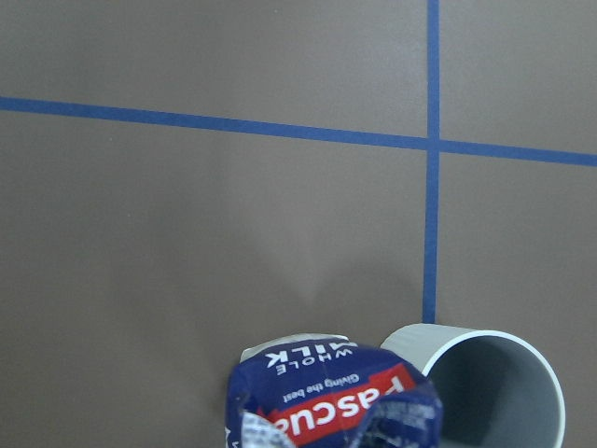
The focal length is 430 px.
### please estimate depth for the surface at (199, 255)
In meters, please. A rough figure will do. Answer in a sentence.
It's about 0.31 metres away.

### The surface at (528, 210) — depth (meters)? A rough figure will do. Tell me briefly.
About 0.34 metres.

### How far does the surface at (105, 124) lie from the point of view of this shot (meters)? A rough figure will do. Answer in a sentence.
The camera is 0.32 metres from the surface at (105, 124).

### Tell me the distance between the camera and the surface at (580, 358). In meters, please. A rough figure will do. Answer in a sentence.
That's 0.33 metres.

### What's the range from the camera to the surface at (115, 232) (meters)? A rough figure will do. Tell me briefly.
Estimated at 0.31 metres.

